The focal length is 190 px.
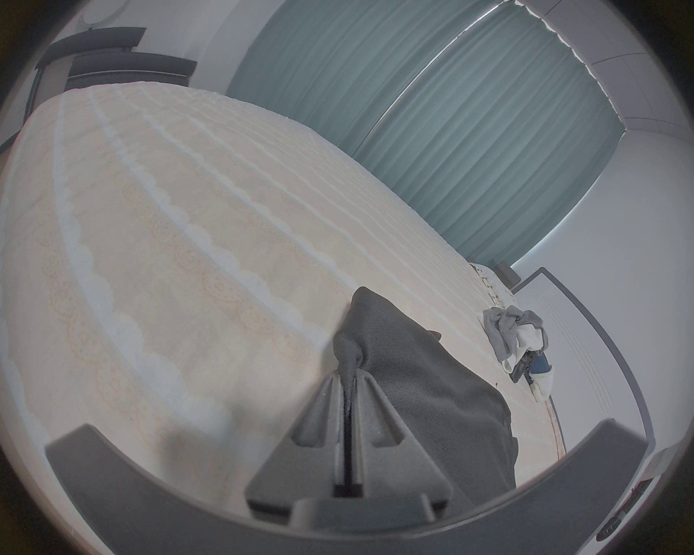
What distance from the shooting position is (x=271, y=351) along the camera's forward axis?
0.099 metres

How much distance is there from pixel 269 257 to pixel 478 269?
1.421 metres

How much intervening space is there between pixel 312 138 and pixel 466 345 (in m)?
0.969

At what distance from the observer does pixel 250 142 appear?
0.275m

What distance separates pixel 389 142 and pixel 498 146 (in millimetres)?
865

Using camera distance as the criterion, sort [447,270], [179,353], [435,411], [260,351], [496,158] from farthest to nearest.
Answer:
[496,158] > [447,270] > [435,411] > [260,351] > [179,353]

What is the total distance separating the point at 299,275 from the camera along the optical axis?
151mm

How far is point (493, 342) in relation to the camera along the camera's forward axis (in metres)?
0.376

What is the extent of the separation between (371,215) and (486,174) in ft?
4.775

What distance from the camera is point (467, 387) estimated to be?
0.517 ft

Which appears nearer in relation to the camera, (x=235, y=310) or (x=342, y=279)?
(x=235, y=310)

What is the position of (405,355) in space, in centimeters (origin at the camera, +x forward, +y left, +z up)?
(13.1, -4.4, -5.8)

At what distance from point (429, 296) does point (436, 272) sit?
0.535ft

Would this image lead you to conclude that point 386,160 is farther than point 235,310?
Yes

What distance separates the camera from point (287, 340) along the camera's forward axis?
0.109 meters

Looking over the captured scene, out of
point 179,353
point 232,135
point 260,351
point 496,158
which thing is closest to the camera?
point 179,353

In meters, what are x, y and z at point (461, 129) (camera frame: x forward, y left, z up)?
(1.042, -0.859, 1.109)

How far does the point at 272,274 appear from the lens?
135mm

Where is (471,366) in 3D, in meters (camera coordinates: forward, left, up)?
(0.236, -0.189, -0.134)

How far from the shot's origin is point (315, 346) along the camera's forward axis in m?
0.118

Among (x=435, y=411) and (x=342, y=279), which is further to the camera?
(x=342, y=279)

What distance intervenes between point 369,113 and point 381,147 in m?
0.290

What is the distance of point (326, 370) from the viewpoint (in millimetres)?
112
